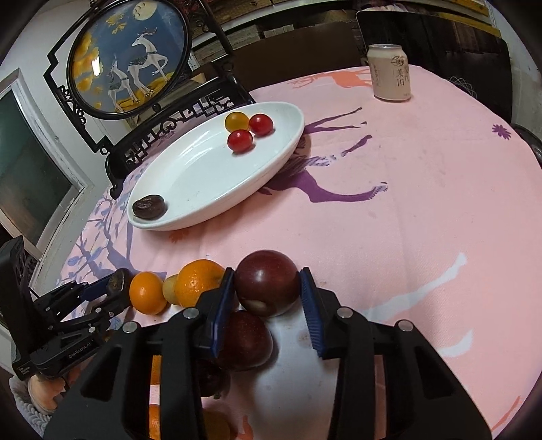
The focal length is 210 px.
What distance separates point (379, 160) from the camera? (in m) 0.170 meters
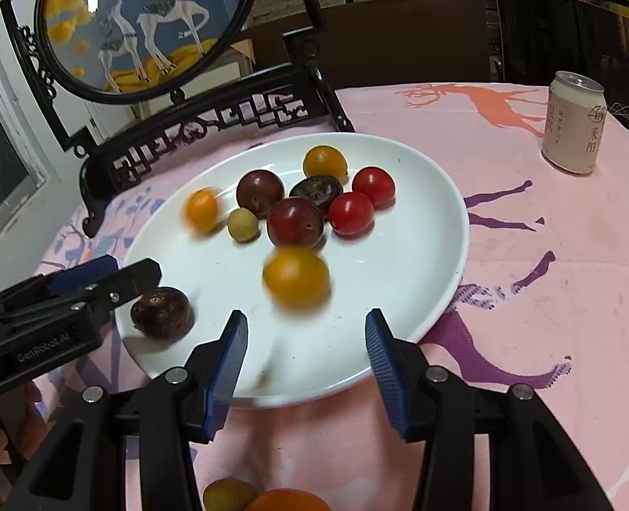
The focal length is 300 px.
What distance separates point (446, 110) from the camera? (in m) 0.329 meters
